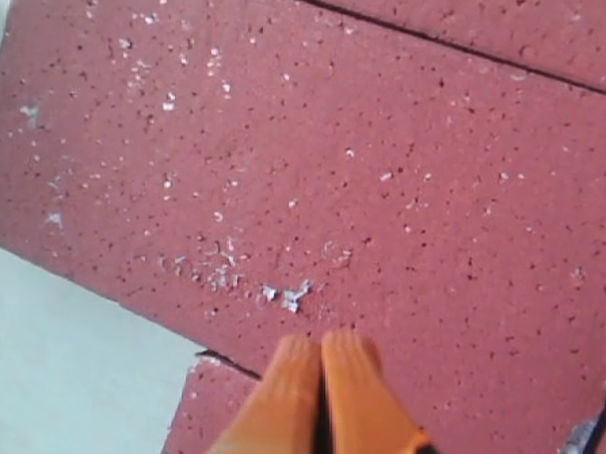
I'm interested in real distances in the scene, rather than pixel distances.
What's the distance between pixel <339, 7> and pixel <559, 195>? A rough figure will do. 9 centimetres
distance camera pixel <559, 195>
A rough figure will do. 19 centimetres
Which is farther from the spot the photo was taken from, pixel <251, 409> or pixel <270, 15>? Pixel <270, 15>
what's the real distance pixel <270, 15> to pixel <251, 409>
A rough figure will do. 16 centimetres
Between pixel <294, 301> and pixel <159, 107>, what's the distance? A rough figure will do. 8 centimetres
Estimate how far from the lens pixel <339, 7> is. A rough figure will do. 21 centimetres
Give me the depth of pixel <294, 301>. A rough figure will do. 22 centimetres
